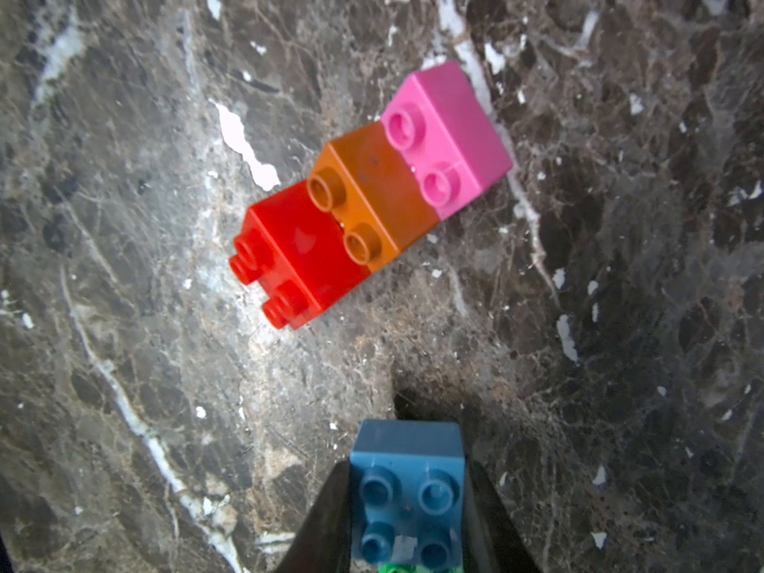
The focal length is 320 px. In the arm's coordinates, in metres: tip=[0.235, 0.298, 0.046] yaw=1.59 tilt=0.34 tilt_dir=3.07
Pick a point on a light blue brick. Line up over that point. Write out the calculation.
Light blue brick: at (407, 456)
Where the gripper would land: (403, 477)
Error right in the image ≈ 0.001 m
Error up in the image ≈ 0.011 m
Image right, in the arm's axes = (cos(yaw), sin(yaw)) = (cos(1.59), sin(1.59)) = (-0.019, 1.000)
Image up, in the arm's axes = (-sin(yaw), cos(yaw)) = (-1.000, -0.019)
Move = error right × image right + error up × image up = 0.001 × (-0.019, 1.000) + 0.011 × (-1.000, -0.019) = (-0.011, 0.001) m
Target = tip + move = (0.235, 0.298) + (-0.011, 0.001) = (0.224, 0.299) m
Length of the move = √((-0.011)² + 0.001²) = 0.011 m
Lined up already (within 0.02 m)? 0.011 < 0.02, so yes
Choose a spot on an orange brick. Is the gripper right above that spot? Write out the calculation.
Orange brick: at (363, 185)
Where the gripper would land: (403, 477)
Error right in the image ≈ -0.011 m
Error up in the image ≈ 0.077 m
Image right, in the arm's axes = (cos(yaw), sin(yaw)) = (cos(1.59), sin(1.59)) = (-0.019, 1.000)
Image up, in the arm's axes = (-sin(yaw), cos(yaw)) = (-1.000, -0.019)
Move = error right × image right + error up × image up = -0.011 × (-0.019, 1.000) + 0.077 × (-1.000, -0.019) = (-0.077, -0.012) m
Target = tip + move = (0.235, 0.298) + (-0.077, -0.012) = (0.158, 0.286) m
Length of the move = √((-0.077)² + (-0.012)²) = 0.078 m
Lined up (within 0.02 m)? 0.078 ≥ 0.02, so no
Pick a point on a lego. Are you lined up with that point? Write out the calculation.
Lego: at (439, 128)
Where the gripper would land: (403, 477)
Error right in the image ≈ 0.009 m
Error up in the image ≈ 0.091 m
Image right, in the arm's axes = (cos(yaw), sin(yaw)) = (cos(1.59), sin(1.59)) = (-0.019, 1.000)
Image up, in the arm's axes = (-sin(yaw), cos(yaw)) = (-1.000, -0.019)
Move = error right × image right + error up × image up = 0.009 × (-0.019, 1.000) + 0.091 × (-1.000, -0.019) = (-0.091, 0.007) m
Target = tip + move = (0.235, 0.298) + (-0.091, 0.007) = (0.144, 0.305) m
Length of the move = √((-0.091)² + 0.007²) = 0.091 m
Lined up (within 0.02 m)? 0.091 ≥ 0.02, so no
